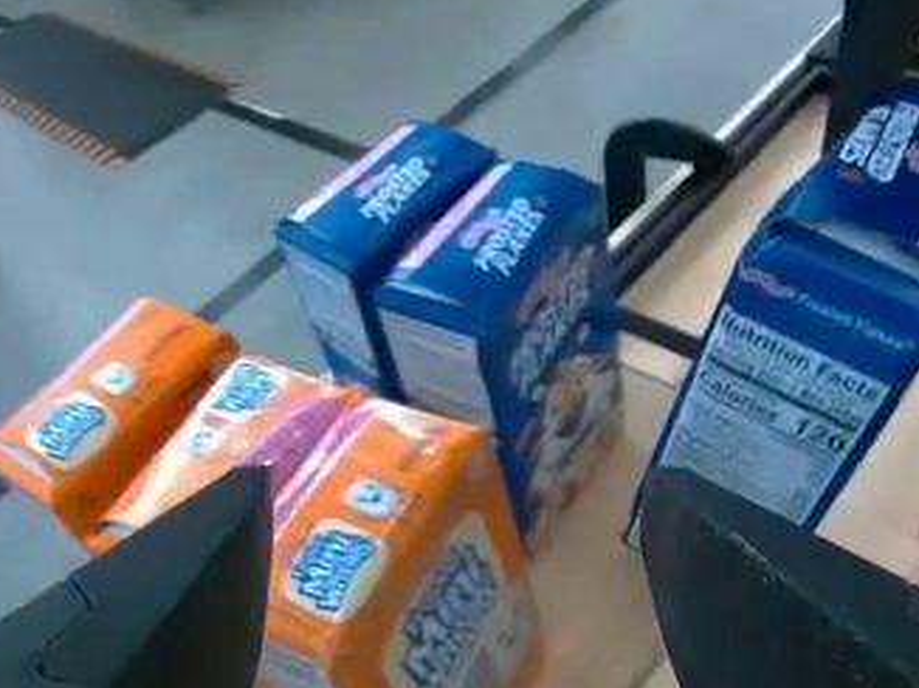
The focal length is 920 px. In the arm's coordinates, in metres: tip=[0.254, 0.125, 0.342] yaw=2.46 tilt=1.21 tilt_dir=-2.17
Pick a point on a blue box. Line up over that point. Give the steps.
Blue box: at (345, 235)
Going straight down, the gripper lands: below the picture
Gap right in the picture ≈ -0.042 m
Gap up in the picture ≈ 0.179 m
Picture right, in the arm's axes = (cos(yaw), sin(yaw)) = (cos(2.46), sin(2.46)) = (-0.777, 0.630)
Picture up, in the arm's axes = (-sin(yaw), cos(yaw)) = (-0.630, -0.777)
Move = gap right × picture right + gap up × picture up = -0.042 × (-0.777, 0.630) + 0.179 × (-0.630, -0.777) = (-0.080, -0.166) m
Target = tip + move = (0.254, 0.125) + (-0.080, -0.166) = (0.174, -0.041) m
Length of the move = √((-0.080)² + (-0.166)²) = 0.184 m
Lined up before the move (within 0.02 m)? 0.184 ≥ 0.02, so no
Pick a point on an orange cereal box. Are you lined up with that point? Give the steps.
Orange cereal box: at (257, 424)
Going straight down, the gripper lands: below the picture
Gap right in the picture ≈ -0.064 m
Gap up in the picture ≈ 0.101 m
Picture right, in the arm's axes = (cos(yaw), sin(yaw)) = (cos(2.46), sin(2.46)) = (-0.777, 0.630)
Picture up, in the arm's axes = (-sin(yaw), cos(yaw)) = (-0.630, -0.777)
Move = gap right × picture right + gap up × picture up = -0.064 × (-0.777, 0.630) + 0.101 × (-0.630, -0.777) = (-0.014, -0.119) m
Target = tip + move = (0.254, 0.125) + (-0.014, -0.119) = (0.240, 0.006) m
Length of the move = √((-0.014)² + (-0.119)²) = 0.120 m
Lined up (within 0.02 m)? 0.120 ≥ 0.02, so no
